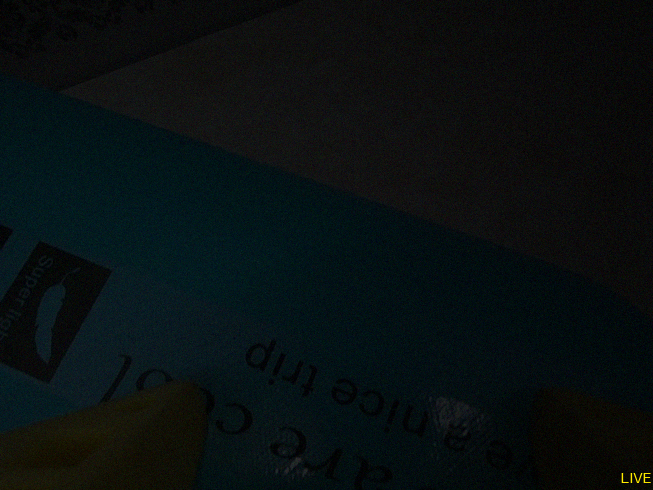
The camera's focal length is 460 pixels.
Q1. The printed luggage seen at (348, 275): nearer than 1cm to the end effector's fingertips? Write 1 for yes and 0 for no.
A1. 0

